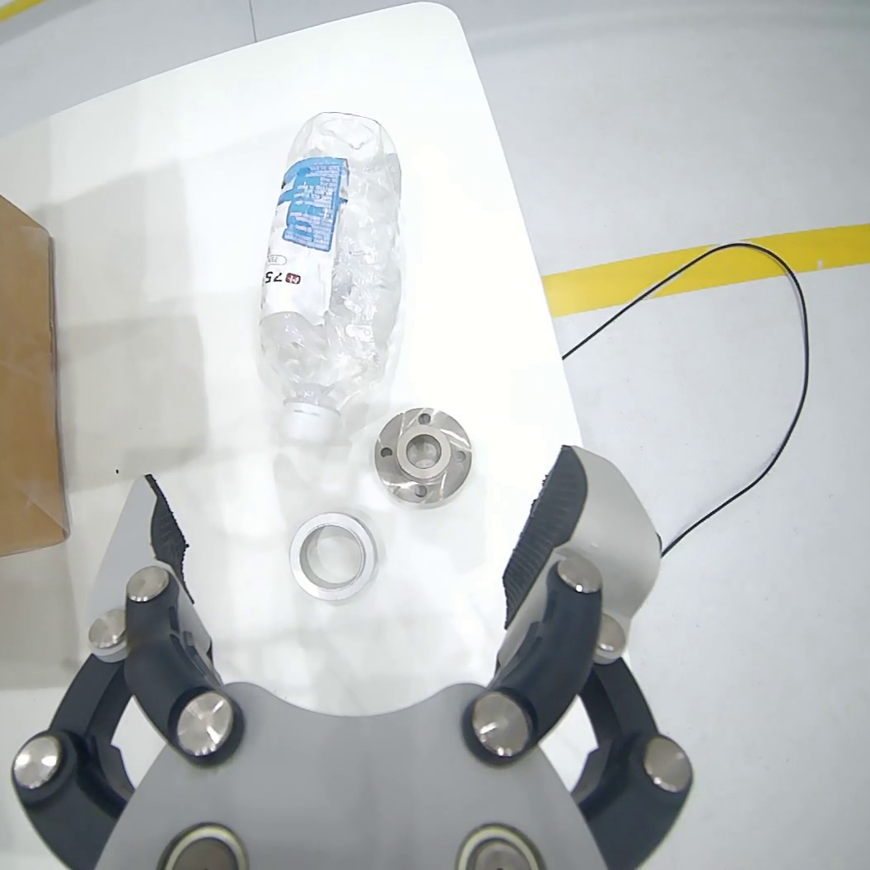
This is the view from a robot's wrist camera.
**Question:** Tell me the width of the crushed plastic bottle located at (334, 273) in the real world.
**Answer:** about 74 millimetres

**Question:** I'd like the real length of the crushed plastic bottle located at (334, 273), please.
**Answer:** about 160 millimetres

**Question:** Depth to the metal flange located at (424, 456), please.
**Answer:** about 240 millimetres

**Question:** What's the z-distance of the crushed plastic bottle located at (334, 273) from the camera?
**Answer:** about 215 millimetres

